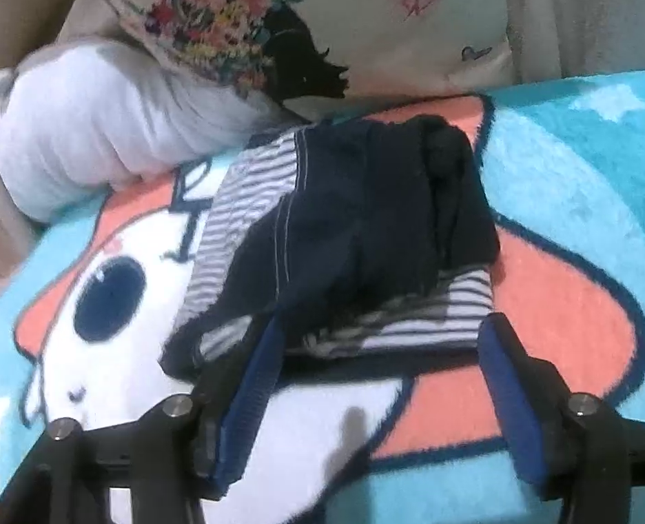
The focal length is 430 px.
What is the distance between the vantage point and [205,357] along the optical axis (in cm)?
19.3

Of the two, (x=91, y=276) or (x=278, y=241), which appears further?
(x=91, y=276)

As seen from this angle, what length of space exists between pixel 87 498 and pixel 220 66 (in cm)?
31.0

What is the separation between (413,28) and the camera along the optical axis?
0.800 ft

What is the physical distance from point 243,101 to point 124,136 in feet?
0.430

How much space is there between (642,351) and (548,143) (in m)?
0.147

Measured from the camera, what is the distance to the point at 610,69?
0.848 feet

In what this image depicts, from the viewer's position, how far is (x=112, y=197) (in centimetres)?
47.3

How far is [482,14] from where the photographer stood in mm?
239

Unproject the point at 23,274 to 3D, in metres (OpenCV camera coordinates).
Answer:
(-0.391, 0.030, 0.451)

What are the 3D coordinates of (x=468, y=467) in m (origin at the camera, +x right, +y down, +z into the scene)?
(0.052, 0.079, 0.140)

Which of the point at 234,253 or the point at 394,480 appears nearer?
the point at 394,480

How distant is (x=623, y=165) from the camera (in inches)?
7.57

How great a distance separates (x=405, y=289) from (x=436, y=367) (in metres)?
0.044

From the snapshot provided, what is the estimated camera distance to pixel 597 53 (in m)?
0.255

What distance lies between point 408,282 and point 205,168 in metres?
0.298

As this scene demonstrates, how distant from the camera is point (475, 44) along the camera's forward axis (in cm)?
26.5

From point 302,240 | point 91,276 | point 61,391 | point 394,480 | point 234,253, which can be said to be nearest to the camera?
point 394,480

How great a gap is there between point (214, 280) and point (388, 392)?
11.8 cm

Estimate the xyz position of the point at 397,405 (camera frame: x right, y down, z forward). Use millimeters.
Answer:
(30, 61, 170)

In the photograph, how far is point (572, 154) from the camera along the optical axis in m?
0.214

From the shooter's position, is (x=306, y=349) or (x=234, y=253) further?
(x=234, y=253)

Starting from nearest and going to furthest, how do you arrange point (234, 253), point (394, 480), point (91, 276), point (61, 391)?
1. point (394, 480)
2. point (234, 253)
3. point (61, 391)
4. point (91, 276)
